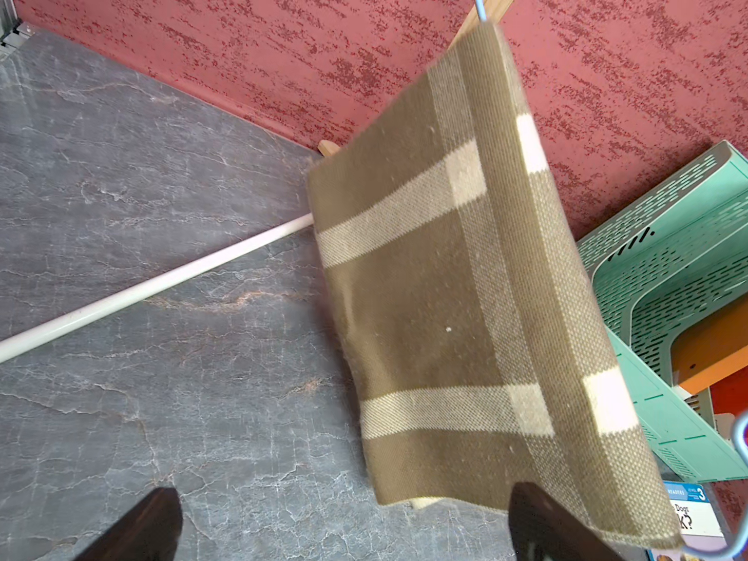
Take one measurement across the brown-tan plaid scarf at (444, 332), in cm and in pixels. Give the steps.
Actual size: about 18.9 cm
Opposite edges: (350, 366), (588, 282)
Apparent size = sqrt((588 - 350)^2 + (366 - 282)^2) = 252 px
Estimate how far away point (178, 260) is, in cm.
35.8
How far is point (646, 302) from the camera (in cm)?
65.6
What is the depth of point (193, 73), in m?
0.484
